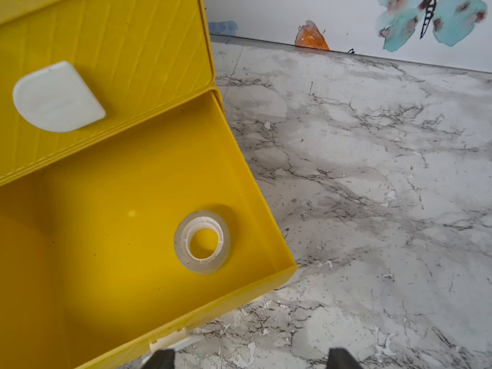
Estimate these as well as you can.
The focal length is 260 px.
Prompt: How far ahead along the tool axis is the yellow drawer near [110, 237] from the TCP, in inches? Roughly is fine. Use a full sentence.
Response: The forward distance from the fingertips along the gripper's axis to the yellow drawer near [110, 237] is 5 in.

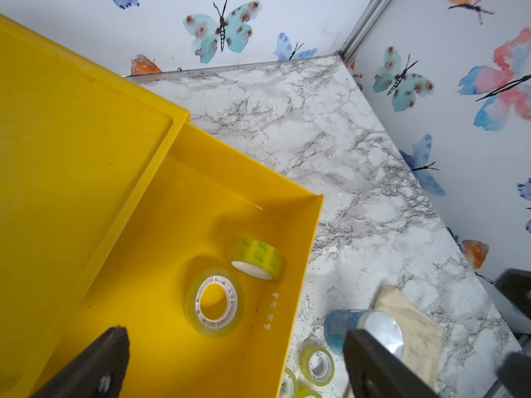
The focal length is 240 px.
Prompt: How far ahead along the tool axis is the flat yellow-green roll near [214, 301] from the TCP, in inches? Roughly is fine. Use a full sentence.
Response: The forward distance from the fingertips along the gripper's axis to the flat yellow-green roll near [214, 301] is 3 in.

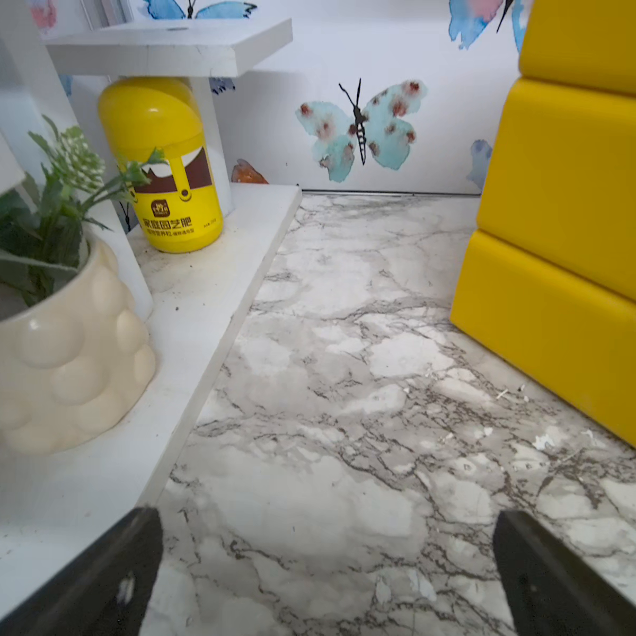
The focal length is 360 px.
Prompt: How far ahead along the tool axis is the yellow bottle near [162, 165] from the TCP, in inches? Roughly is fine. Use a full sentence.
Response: The forward distance from the fingertips along the gripper's axis to the yellow bottle near [162, 165] is 9 in.

